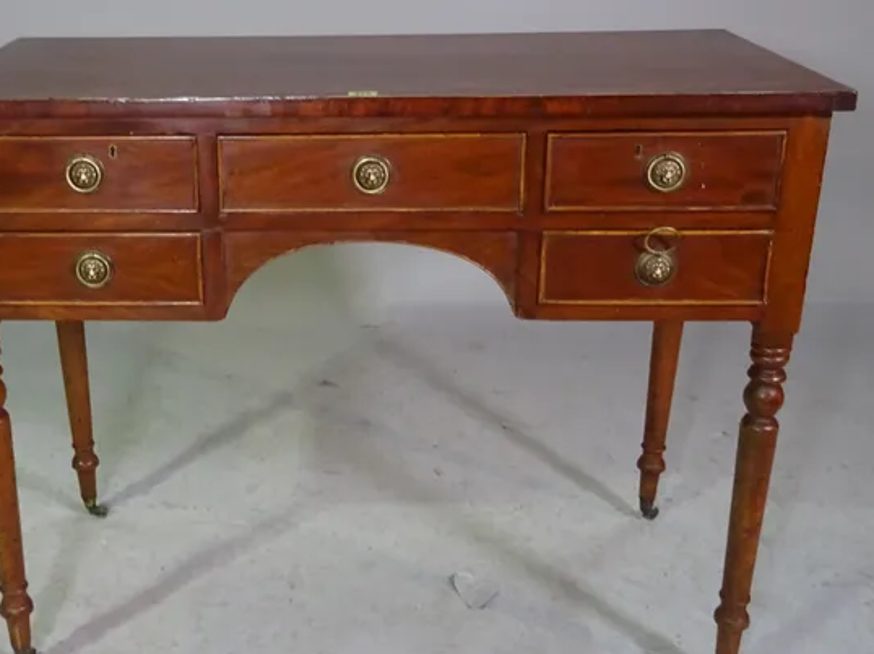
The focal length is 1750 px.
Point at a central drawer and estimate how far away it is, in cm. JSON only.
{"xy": [371, 172], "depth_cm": 203.8}
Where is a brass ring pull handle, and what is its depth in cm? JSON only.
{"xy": [657, 260], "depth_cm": 207.0}
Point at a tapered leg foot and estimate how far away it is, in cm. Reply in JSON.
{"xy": [751, 497], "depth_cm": 218.2}
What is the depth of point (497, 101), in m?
1.998
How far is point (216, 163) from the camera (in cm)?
203.7
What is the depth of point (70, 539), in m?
2.588
